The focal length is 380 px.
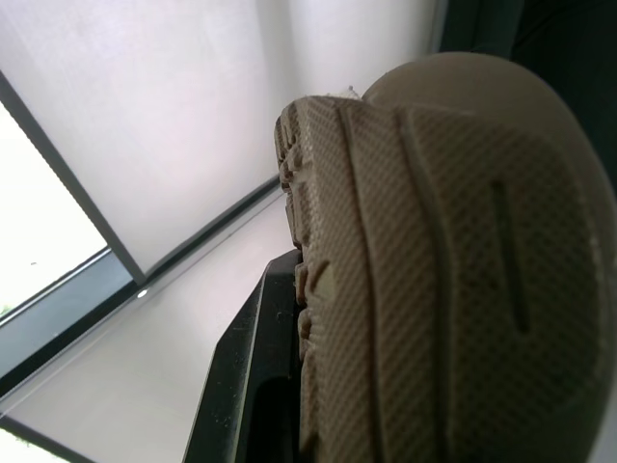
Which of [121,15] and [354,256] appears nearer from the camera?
[354,256]

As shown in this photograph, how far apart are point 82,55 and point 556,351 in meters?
0.91

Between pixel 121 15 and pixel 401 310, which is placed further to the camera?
pixel 121 15

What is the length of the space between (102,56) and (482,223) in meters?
0.91

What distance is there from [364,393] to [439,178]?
39 mm

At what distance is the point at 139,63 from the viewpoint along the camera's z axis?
2.683 ft

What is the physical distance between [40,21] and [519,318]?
888 millimetres

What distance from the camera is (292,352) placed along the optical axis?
70 mm

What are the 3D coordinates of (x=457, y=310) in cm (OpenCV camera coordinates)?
(2.4, 1.3, 6.1)

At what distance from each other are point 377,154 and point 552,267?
0.04 m

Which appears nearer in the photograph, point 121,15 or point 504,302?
point 504,302

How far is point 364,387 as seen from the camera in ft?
0.21

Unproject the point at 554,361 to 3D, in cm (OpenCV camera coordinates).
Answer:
(3.9, 2.1, 6.1)

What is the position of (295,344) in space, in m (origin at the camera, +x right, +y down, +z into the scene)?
(-0.003, 0.021, 0.070)

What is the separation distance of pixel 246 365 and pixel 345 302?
0.069 ft

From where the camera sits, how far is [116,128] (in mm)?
842

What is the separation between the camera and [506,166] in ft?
0.22

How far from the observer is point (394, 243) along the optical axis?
66 millimetres

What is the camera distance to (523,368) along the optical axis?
6.0 centimetres

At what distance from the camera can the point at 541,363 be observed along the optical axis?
2.39 inches

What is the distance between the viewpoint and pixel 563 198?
67 mm
